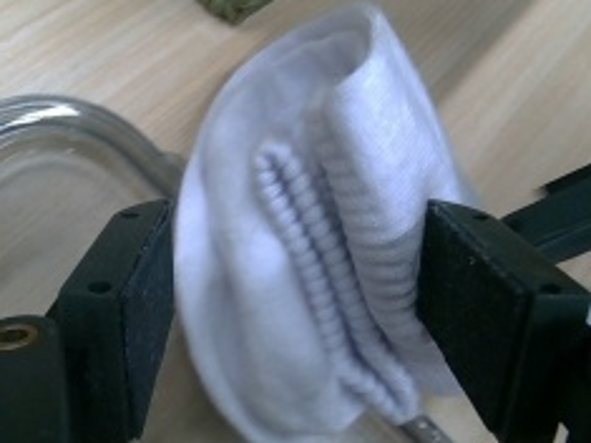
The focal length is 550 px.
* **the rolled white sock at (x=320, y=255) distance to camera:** 9.5 centimetres.
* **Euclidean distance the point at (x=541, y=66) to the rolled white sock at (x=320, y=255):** 16.3 centimetres.
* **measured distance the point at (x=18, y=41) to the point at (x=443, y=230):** 11.7 centimetres.
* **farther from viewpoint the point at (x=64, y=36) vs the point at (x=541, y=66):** The point at (x=541, y=66).
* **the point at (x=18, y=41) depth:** 13.8 centimetres.
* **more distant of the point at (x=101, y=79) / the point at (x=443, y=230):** The point at (x=101, y=79).
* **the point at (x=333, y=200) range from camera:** 9.3 centimetres.
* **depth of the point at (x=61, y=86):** 13.9 centimetres.
